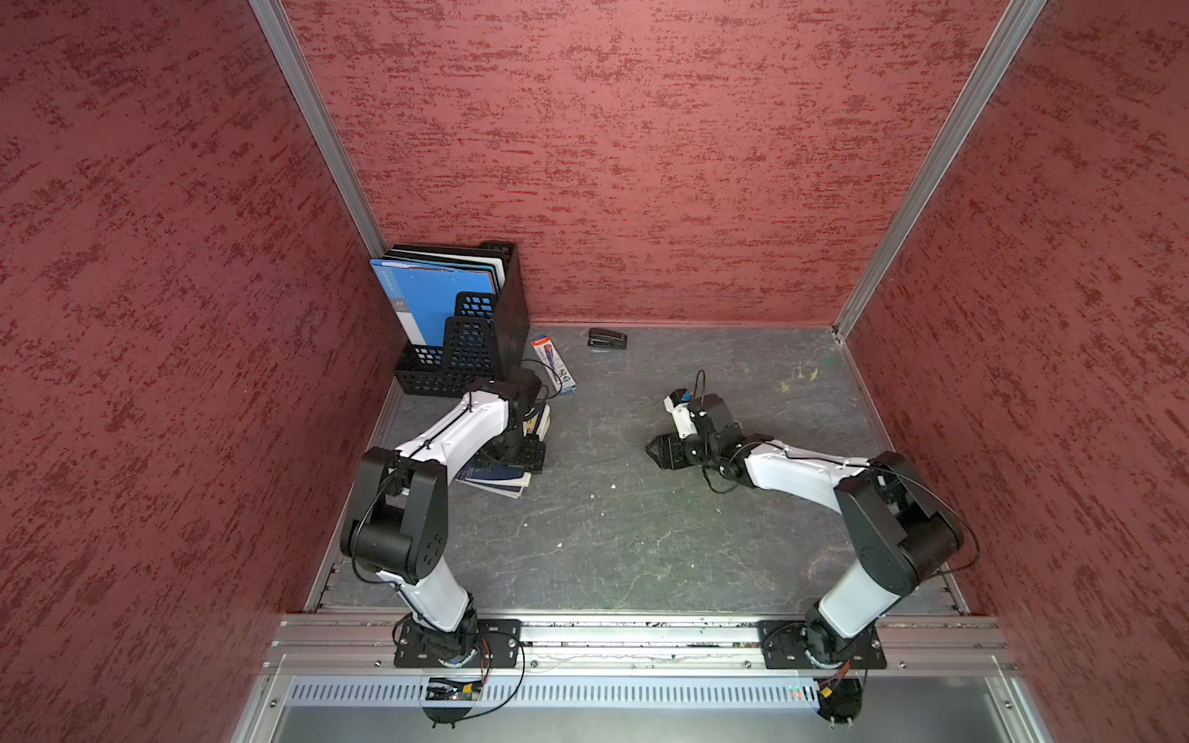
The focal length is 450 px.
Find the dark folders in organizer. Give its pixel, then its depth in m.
(433, 255), 0.926 m
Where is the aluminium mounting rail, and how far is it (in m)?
(594, 646), 0.768 m
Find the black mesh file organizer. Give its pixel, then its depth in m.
(488, 332), 0.882 m
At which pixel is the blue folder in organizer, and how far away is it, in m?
(423, 297), 0.940 m
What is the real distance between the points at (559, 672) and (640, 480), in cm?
37.0
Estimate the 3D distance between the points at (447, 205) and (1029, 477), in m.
1.191
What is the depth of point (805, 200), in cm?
97.1
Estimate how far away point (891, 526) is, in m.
0.473
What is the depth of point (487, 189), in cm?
95.1
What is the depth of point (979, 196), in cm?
81.6
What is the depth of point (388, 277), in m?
0.910
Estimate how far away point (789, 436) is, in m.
1.031
